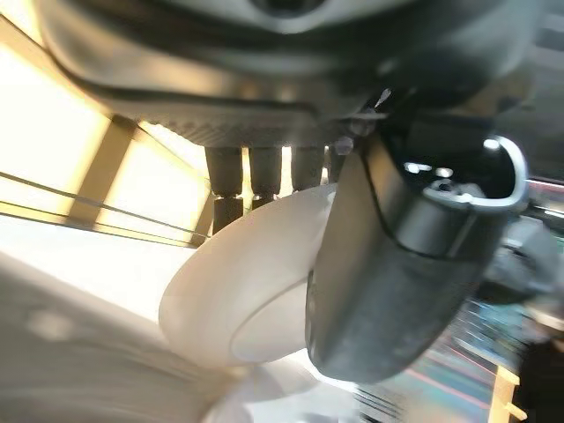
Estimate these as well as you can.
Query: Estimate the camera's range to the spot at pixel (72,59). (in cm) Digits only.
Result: 5.4
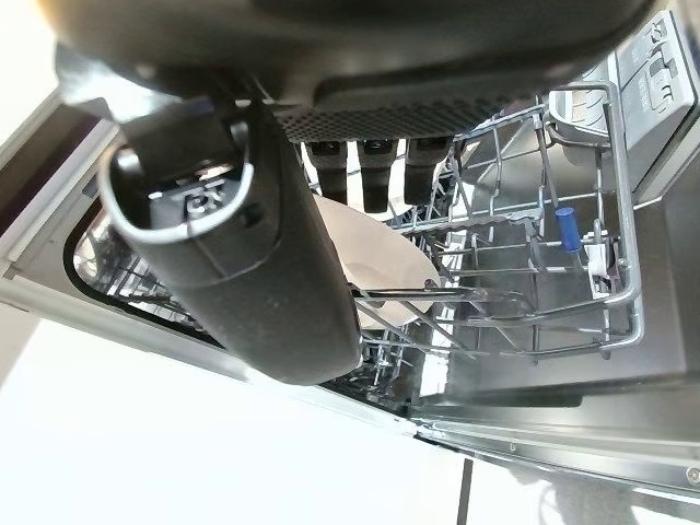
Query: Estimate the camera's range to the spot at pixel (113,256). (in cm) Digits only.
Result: 25.9
